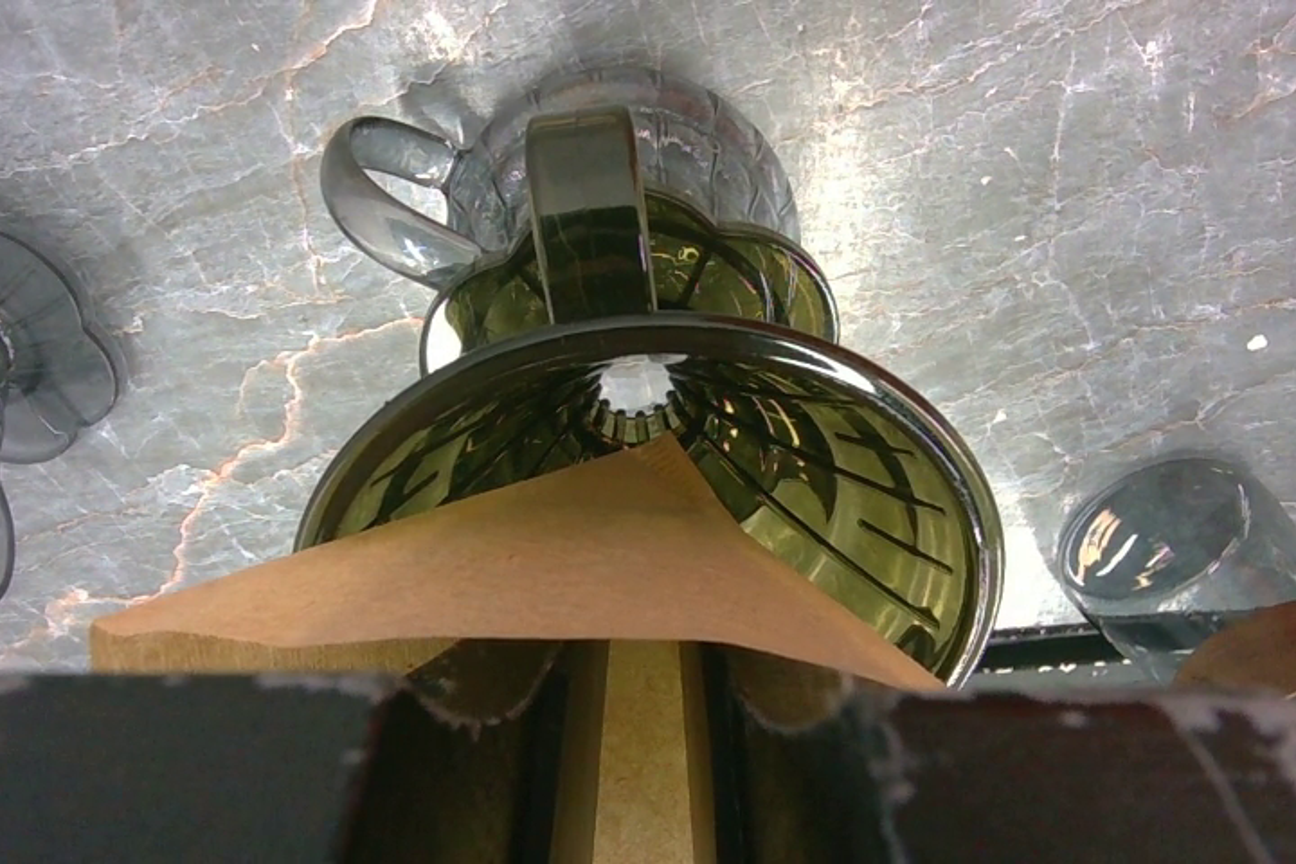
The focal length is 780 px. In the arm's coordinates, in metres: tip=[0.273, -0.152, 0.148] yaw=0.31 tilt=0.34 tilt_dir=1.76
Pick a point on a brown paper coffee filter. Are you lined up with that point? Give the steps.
Brown paper coffee filter: pixel (594, 553)
Spot straight below the gripper: (628, 280)
Offset right in the picture: about -0.009 m
Offset up in the picture: about 0.026 m (measured parallel to the ground, though from here the point appears below the landing spot)
Picture right, in the arm's axes = (cos(yaw), sin(yaw)) = (cos(0.31), sin(0.31)) = (0.952, 0.305)
Picture up, in the arm's axes = (-sin(yaw), cos(yaw)) = (-0.305, 0.952)
Move = offset right * picture right + offset up * picture up = -0.009 * (0.952, 0.305) + 0.026 * (-0.305, 0.952) = (-0.016, 0.022) m
Target = tip + move = (0.273, -0.152) + (-0.016, 0.022) = (0.257, -0.130) m
Length of the move = sqrt((-0.016)^2 + 0.022^2) = 0.027 m
Lined up (within 0.02 m)? 0.027 >= 0.02, so no
